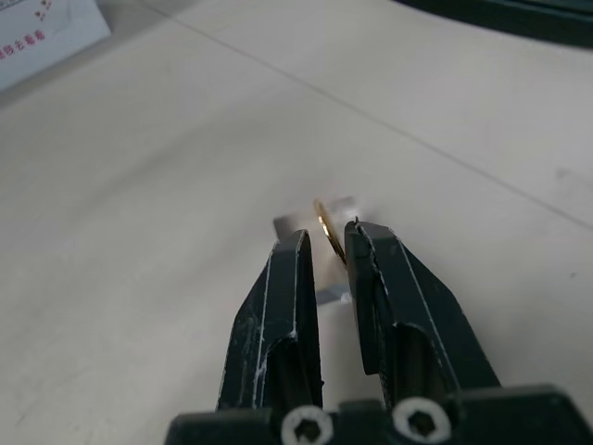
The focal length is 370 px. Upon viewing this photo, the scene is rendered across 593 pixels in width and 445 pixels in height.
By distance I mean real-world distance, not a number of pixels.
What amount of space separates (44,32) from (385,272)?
0.243 metres

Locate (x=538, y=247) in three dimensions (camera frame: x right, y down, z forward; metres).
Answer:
(0.088, 0.009, 0.130)

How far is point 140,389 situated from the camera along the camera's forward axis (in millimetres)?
111

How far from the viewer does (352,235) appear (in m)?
0.085

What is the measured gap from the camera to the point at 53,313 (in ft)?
0.423

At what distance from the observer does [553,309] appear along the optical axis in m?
0.116

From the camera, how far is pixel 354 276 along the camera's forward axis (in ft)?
0.250

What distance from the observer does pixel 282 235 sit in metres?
0.132

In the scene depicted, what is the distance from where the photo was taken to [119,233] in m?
0.143

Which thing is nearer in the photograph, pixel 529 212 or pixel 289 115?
pixel 529 212

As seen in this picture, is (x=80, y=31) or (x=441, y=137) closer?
(x=441, y=137)

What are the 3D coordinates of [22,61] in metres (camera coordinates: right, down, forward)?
(-0.155, -0.092, 0.205)

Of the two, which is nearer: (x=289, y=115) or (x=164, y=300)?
(x=164, y=300)

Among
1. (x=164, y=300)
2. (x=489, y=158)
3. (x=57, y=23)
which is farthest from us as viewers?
(x=57, y=23)

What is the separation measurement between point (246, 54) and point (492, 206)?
153 mm

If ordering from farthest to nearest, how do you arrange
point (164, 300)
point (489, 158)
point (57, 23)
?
1. point (57, 23)
2. point (489, 158)
3. point (164, 300)

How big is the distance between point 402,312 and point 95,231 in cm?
12.9

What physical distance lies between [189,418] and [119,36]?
24.0 centimetres

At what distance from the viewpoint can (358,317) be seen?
2.90 inches

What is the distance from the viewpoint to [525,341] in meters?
0.110

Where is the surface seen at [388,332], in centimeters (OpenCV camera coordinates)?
(1.6, 1.9, 6.3)

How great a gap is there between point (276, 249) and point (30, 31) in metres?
0.220

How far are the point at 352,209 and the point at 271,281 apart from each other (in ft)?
0.233
